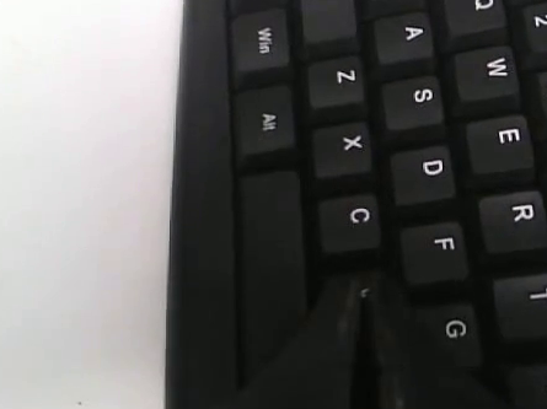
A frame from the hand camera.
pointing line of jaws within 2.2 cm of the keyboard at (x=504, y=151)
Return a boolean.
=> false
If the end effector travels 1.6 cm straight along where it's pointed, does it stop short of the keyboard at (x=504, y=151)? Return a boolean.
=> true
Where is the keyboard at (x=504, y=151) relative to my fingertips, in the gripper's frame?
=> 3.5 cm right, then 3.1 cm up, then 3.8 cm forward
